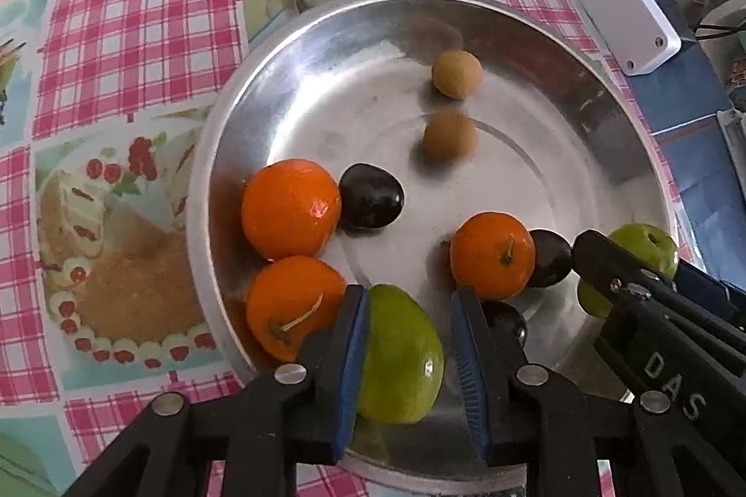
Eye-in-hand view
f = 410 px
Input: Could you tell me the width of the small brown kiwi at (449, 139)?
A) 43 millimeters
B) 15 millimeters
C) 26 millimeters
Output: C
Input: I'd like to know the distance between the metal plate at (338, 91) and the small brown kiwi at (449, 139).
A) 57 millimeters
B) 310 millimeters
C) 100 millimeters
D) 176 millimeters
Output: A
